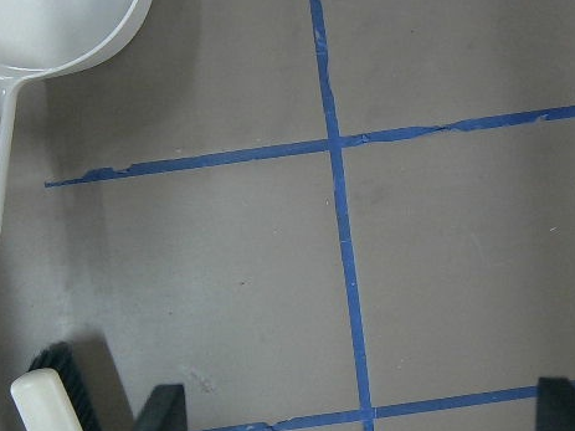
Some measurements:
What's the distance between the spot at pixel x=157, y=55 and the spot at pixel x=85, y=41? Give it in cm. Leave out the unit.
6.1
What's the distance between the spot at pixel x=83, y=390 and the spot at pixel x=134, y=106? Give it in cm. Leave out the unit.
25.0
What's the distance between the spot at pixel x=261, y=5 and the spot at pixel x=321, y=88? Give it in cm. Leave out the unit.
8.5
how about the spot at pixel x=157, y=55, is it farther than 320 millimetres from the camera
yep
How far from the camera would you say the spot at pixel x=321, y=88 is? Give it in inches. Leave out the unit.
19.0
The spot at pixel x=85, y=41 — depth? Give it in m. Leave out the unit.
0.485
